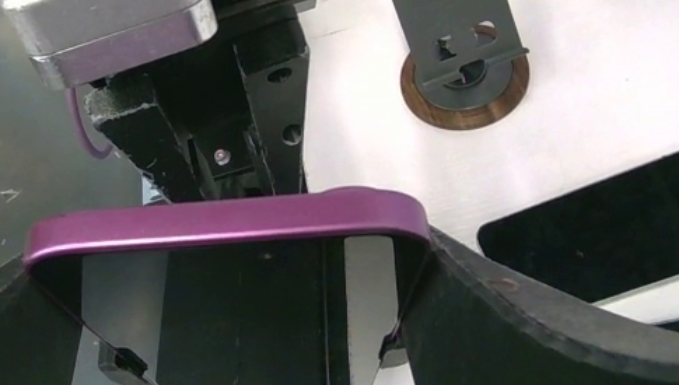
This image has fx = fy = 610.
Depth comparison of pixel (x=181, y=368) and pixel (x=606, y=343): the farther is pixel (x=181, y=368).
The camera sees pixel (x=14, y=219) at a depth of 54.7 centimeters.
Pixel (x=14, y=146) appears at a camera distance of 58.7 centimeters.
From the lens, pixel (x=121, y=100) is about 17.3 centimeters away.
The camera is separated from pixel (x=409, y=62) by 49.7 centimeters.
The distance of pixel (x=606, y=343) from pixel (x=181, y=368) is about 9.9 centimeters.
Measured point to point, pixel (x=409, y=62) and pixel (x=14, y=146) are 40.8 centimeters apart.
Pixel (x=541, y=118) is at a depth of 45.7 centimeters.
